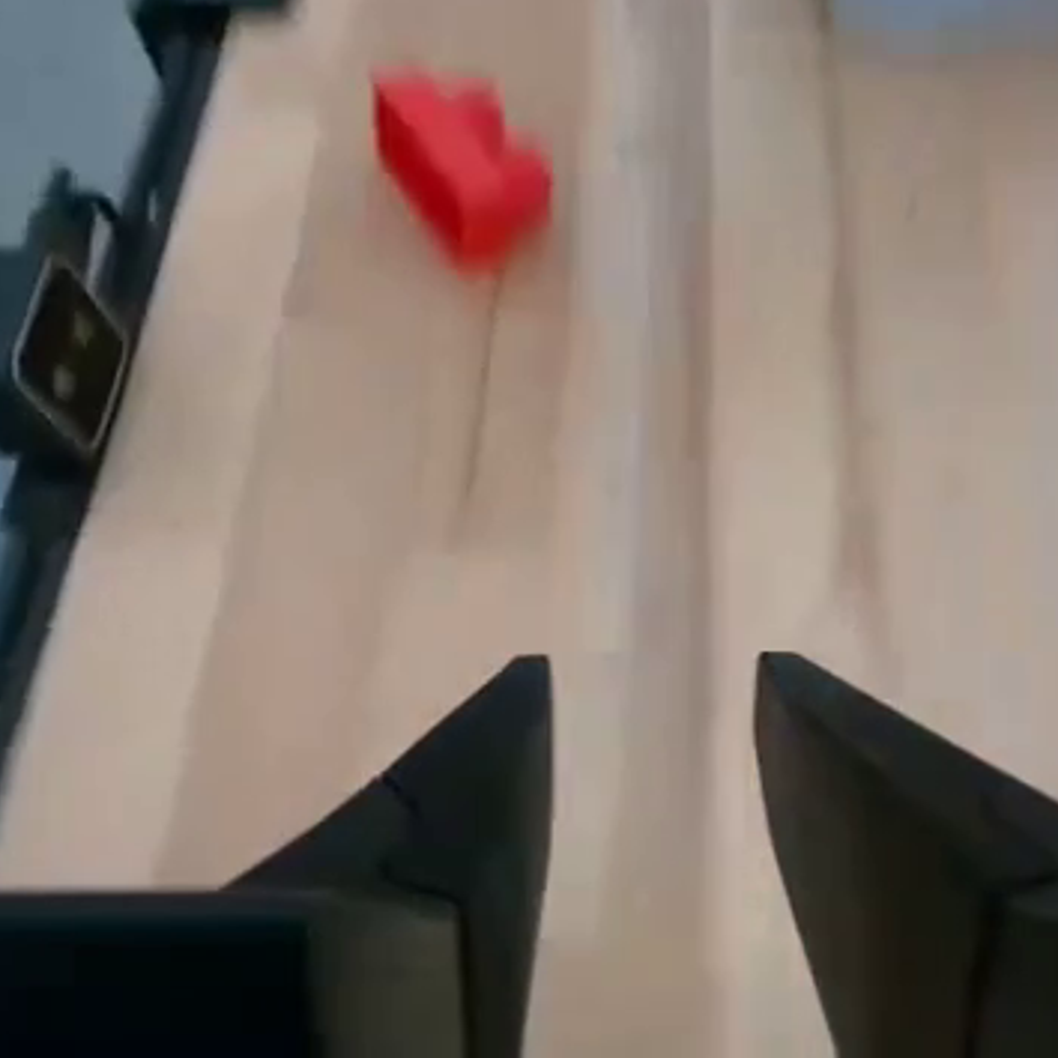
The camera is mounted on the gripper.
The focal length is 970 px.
Looking at the picture, what's the actual width of the red block? Answer in a sentence.
The red block is roughly 4.1 centimeters across.

In this picture, how far from the camera is the red block? Answer in a sentence.
The distance from the camera to the red block is 30.4 centimeters.

